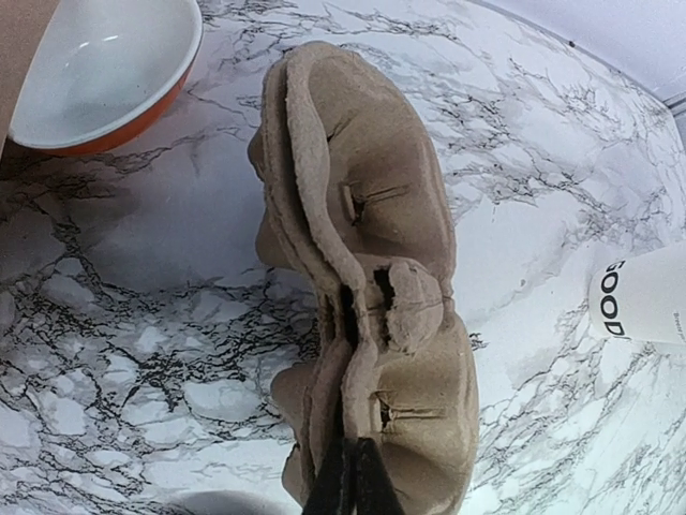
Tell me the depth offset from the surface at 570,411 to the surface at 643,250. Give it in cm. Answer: 7
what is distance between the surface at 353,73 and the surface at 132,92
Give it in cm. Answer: 13
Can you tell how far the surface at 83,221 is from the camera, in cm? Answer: 16
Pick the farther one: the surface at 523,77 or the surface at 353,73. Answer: surface at 523,77
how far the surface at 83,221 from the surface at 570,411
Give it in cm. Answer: 37
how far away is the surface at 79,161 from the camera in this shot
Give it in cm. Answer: 16
